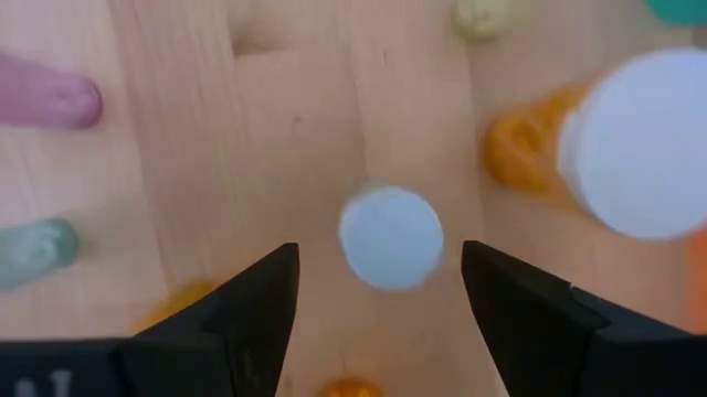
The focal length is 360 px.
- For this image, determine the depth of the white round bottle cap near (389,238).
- about 3.4 in
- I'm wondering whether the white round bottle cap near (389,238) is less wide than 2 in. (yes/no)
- yes
